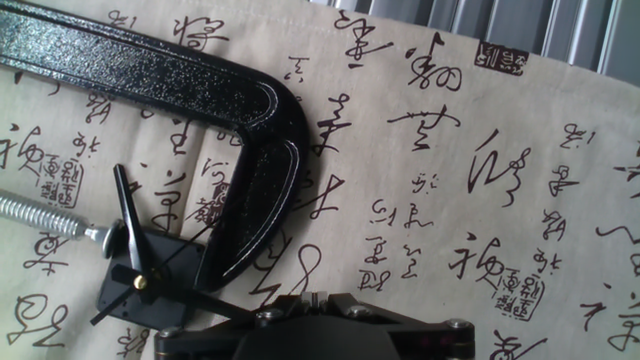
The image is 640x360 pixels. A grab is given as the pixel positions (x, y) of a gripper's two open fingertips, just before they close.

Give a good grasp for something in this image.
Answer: [[95, 271], [167, 303]]

